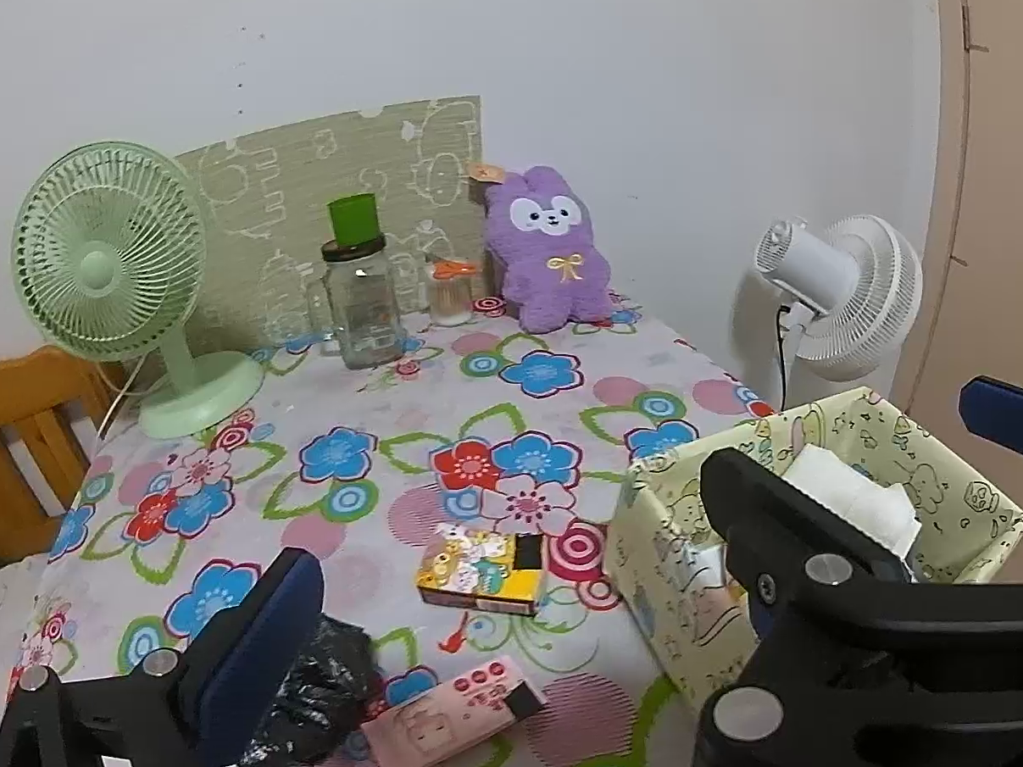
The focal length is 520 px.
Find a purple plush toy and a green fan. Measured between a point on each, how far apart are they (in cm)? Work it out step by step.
Purple plush toy: pixel (538, 231), depth ≈ 59.6 cm
Green fan: pixel (110, 247), depth ≈ 32.4 cm
Difference across the image ≈ 37.6 cm
Depth difference = 59.6 − 32.4 = 27.2 cm
Distance = √(difference across the image² + depth difference²) = √(37.6² + 27.2²) = 46.4 cm
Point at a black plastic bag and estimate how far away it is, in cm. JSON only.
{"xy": [326, 690], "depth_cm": 22.3}
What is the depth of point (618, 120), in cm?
65.8
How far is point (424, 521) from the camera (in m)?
0.37
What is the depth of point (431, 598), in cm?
30.0
